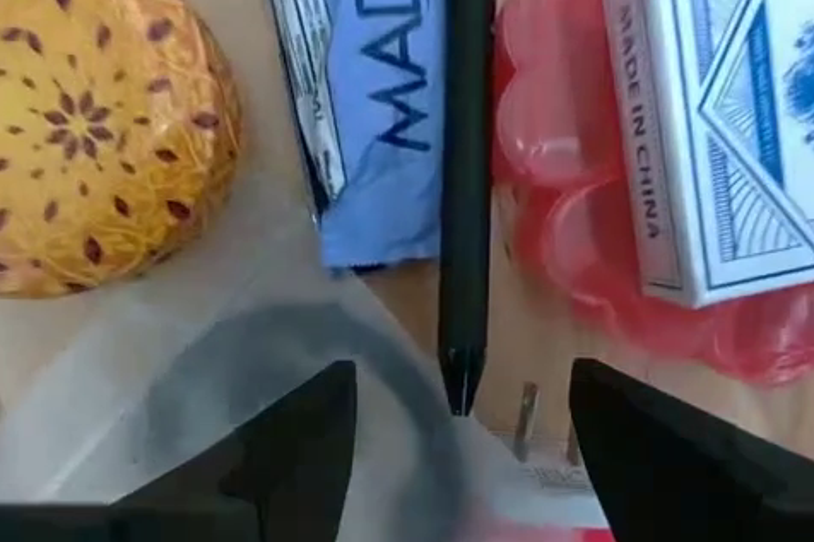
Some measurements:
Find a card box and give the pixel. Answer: (766,110)
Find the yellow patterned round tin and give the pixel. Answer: (31,127)
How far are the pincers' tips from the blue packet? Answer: About 5.8 cm.
